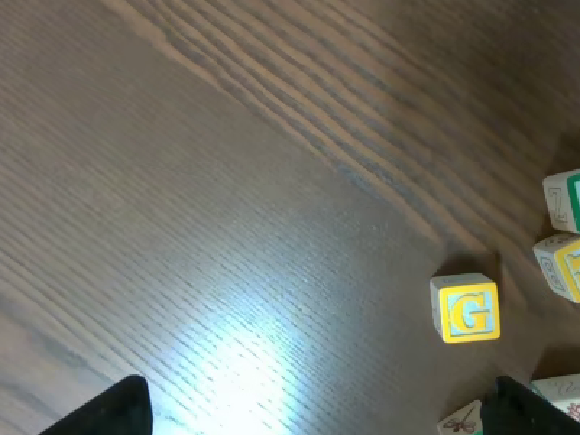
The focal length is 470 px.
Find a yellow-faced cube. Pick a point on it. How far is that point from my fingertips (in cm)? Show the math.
Where the fingertips would meet: at (308, 404), depth: about 9.5 cm
Yellow-faced cube: at (465, 296), depth: about 24.5 cm
Ahead = object depth - fingertip depth = 24.5 - 9.5 = 15.0 cm
Right of the fingertips: about 8.0 cm
Down from the fingertips: about -0.3 cm
Straight-line distance = sqrt(ahead^2 + right^2 + down^2) = sqrt(15.0^2 + 8.0^2 + (-0.3)^2) = 17.0 cm
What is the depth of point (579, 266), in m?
0.239
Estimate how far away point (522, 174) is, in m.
0.265
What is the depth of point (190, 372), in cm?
29.4
